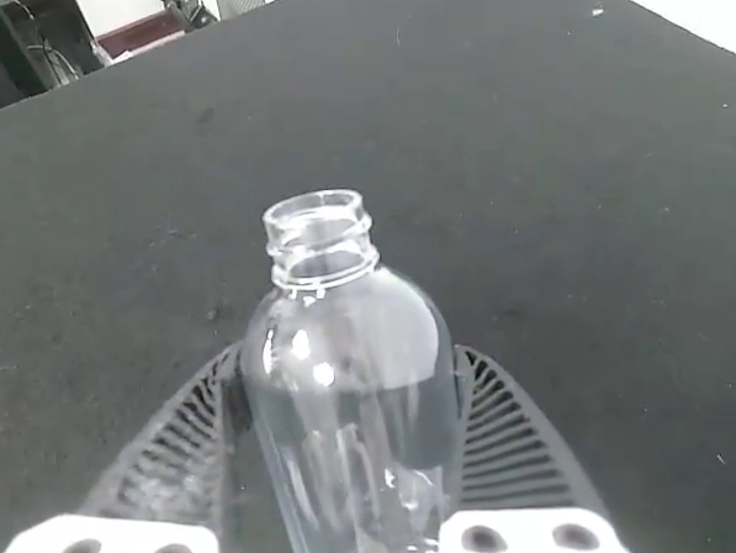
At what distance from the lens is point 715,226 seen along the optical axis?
0.27 meters

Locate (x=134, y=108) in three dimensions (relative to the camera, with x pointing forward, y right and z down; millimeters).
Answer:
(351, -147, -106)

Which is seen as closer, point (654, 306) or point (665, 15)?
point (654, 306)

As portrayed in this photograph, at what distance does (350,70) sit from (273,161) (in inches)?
3.21

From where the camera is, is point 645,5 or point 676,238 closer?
point 676,238

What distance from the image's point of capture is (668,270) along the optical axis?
26.3 centimetres

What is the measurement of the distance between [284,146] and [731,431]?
0.841ft

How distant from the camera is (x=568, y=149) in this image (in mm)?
301

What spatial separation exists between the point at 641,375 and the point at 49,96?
0.38m

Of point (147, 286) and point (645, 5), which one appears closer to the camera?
point (147, 286)

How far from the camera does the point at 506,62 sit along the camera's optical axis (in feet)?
1.11

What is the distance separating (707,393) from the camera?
0.771 feet

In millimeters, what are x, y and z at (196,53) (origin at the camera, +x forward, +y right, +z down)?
(371, -114, -149)

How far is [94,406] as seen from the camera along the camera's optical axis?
0.846ft

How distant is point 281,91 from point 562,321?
214 millimetres

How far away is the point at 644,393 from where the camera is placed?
237mm

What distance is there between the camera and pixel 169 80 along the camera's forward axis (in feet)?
1.18
